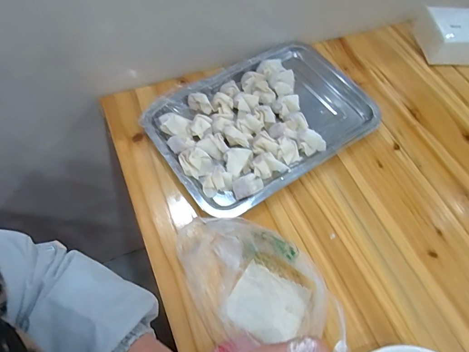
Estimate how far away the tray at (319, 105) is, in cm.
49.5
